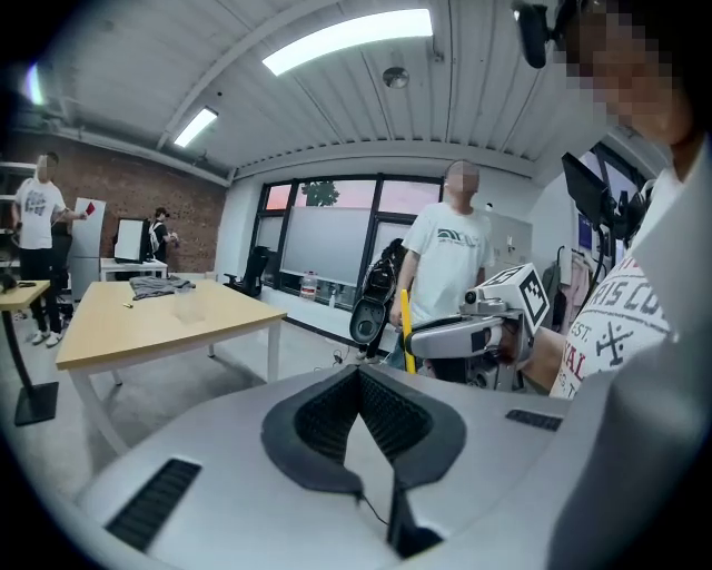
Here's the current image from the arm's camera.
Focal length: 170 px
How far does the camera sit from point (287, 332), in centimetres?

I'd estimate 236.6 cm.

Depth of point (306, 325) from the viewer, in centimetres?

Approximately 265.7 cm.

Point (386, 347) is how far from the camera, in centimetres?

Roughly 222.4 cm from the viewpoint.

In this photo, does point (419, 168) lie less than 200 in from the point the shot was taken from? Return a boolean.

true

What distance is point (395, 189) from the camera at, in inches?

About 93.4 in from the camera.

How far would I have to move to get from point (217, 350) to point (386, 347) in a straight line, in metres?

I get 2.070 m.

